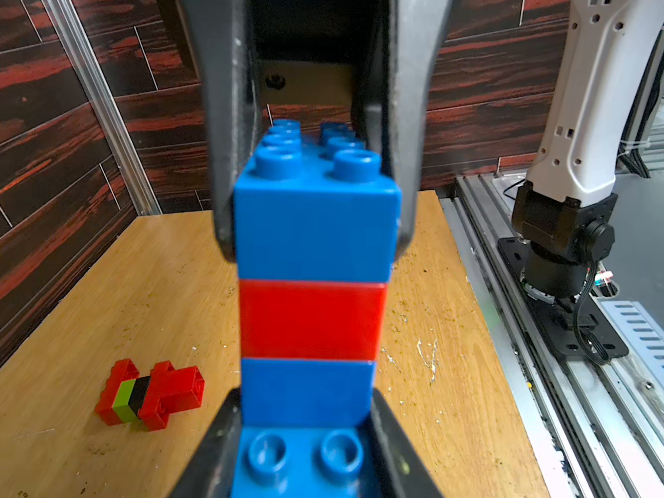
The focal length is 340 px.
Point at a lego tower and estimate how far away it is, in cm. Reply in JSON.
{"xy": [317, 202], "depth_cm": 6.3}
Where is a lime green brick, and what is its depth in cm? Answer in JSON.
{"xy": [121, 403], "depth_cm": 38.7}
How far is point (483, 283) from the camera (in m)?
0.490
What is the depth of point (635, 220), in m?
0.523
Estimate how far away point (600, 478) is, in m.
0.290
